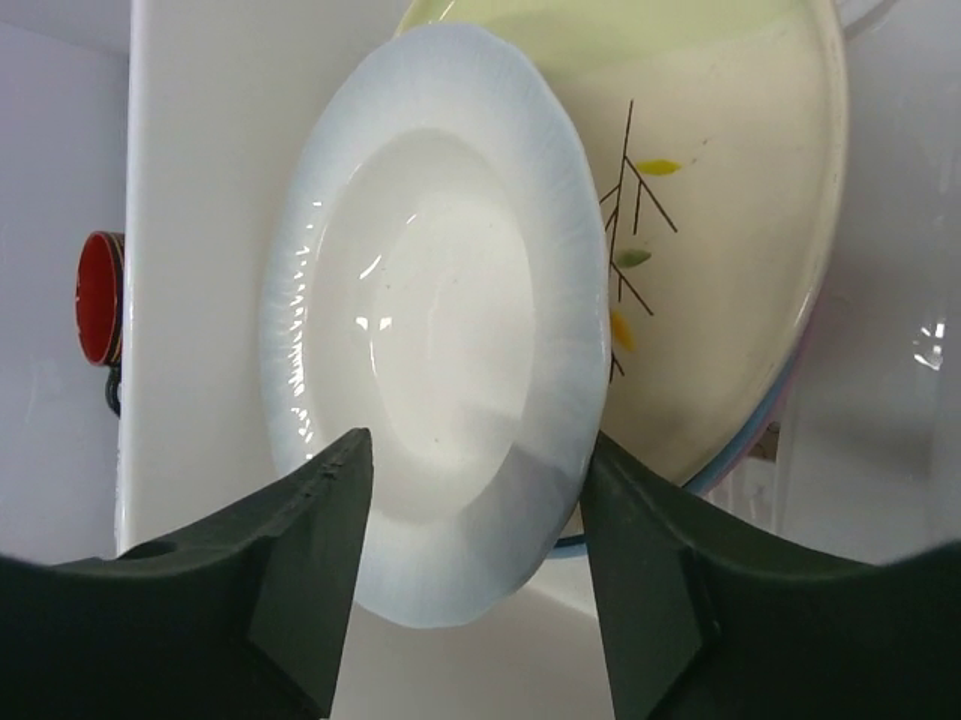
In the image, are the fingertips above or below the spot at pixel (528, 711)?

Above.

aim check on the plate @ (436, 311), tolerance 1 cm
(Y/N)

N.

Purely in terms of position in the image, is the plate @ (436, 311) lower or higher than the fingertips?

Higher.

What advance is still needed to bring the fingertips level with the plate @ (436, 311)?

2.6 in.

